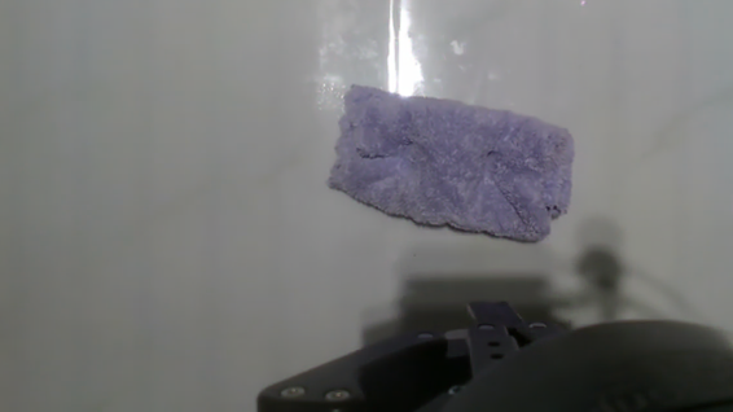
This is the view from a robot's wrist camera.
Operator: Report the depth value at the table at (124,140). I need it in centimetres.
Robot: Approx. 40.5 cm
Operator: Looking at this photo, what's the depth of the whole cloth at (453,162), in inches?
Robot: Approx. 14.0 in
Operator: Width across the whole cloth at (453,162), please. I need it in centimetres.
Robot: Approx. 7.9 cm
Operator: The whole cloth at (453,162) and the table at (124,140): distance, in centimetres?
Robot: Approx. 22.7 cm
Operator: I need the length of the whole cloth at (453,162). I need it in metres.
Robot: Approx. 0.154 m
